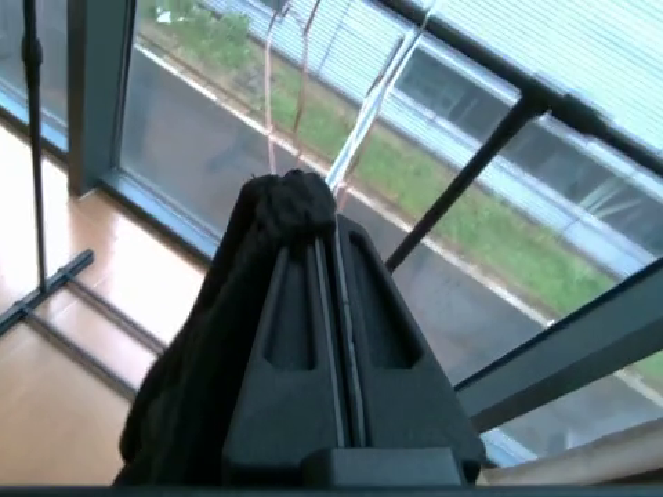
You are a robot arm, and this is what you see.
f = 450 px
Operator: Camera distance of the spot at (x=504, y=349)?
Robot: 1360 millimetres
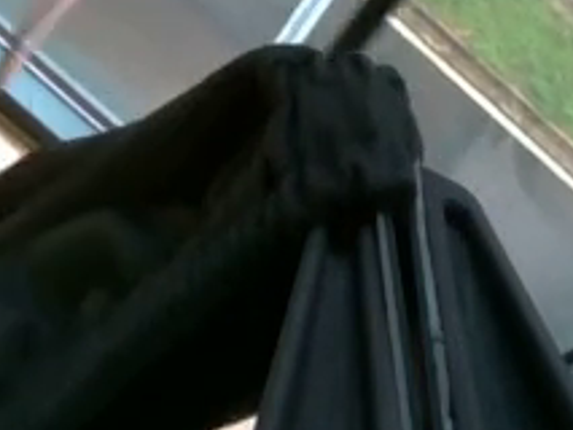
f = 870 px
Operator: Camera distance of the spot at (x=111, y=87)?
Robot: 1540 millimetres
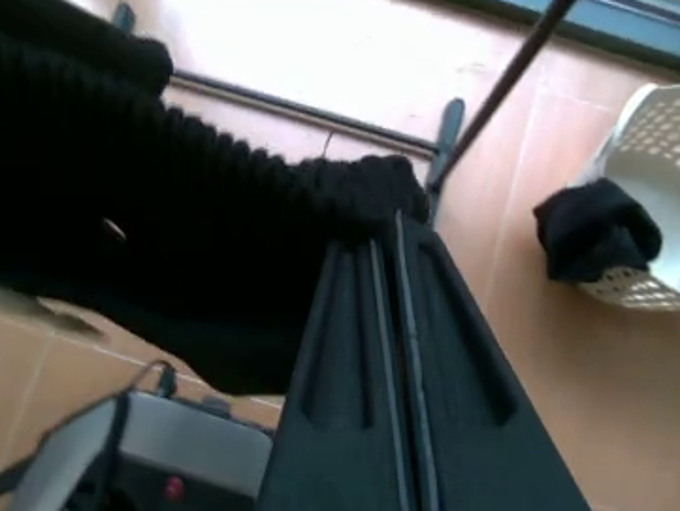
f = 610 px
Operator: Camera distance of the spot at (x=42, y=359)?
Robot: 1209 millimetres
